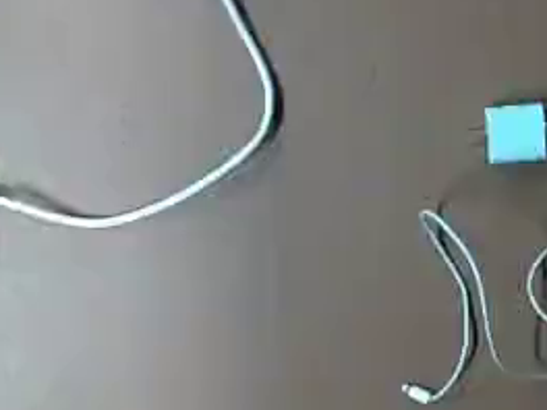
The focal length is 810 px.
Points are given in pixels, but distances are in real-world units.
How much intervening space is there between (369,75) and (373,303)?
0.18m

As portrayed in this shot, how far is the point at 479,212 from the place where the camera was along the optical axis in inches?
24.36

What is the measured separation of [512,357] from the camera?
0.64 m

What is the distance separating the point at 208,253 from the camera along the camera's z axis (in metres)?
0.66

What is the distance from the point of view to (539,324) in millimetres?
627

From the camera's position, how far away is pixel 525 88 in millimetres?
595

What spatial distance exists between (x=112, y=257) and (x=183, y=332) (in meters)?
0.08

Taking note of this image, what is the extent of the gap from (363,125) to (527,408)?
270 mm

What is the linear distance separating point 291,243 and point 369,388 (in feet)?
0.45

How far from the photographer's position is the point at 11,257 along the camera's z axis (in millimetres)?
689

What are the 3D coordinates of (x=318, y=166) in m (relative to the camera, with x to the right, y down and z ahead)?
(0.036, -0.030, 0.633)

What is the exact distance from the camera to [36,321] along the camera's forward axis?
0.70 m

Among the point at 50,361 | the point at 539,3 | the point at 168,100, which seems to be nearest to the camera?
the point at 539,3

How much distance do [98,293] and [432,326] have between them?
0.896ft

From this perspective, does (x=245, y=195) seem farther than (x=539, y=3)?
Yes

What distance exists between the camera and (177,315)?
0.68 metres

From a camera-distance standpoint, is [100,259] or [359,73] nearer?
[359,73]

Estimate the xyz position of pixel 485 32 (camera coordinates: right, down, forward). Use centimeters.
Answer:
(16.2, -13.2, 59.2)

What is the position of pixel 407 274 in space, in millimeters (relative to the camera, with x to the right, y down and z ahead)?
(108, 56, 638)

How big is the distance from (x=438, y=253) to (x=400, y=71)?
5.80 inches

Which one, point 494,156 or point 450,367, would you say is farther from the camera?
point 450,367

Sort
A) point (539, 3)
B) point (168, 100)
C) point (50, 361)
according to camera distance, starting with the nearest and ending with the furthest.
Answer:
1. point (539, 3)
2. point (168, 100)
3. point (50, 361)

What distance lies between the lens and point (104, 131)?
0.66 metres
